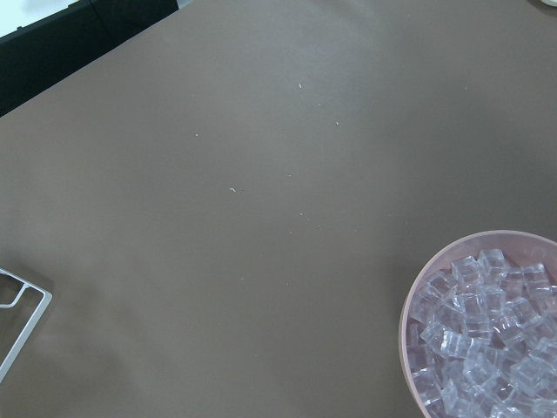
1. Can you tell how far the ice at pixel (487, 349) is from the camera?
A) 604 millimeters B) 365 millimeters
B) 365 millimeters
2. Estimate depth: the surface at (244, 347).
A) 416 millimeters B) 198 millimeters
A) 416 millimeters
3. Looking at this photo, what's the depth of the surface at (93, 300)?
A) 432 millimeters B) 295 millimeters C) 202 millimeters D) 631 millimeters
A) 432 millimeters
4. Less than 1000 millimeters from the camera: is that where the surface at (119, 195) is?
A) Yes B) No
A) Yes
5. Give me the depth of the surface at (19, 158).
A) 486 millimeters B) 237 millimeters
A) 486 millimeters
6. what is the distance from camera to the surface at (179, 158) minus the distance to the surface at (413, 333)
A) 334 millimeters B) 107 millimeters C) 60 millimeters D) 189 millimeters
B) 107 millimeters
